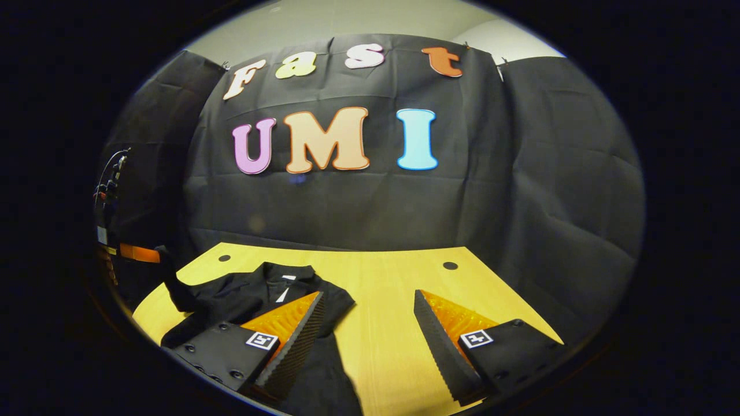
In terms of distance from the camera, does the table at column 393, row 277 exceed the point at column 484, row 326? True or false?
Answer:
true
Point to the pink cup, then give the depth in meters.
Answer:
The camera can't see the pink cup from here.
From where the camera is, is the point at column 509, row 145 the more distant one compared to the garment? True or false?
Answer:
true
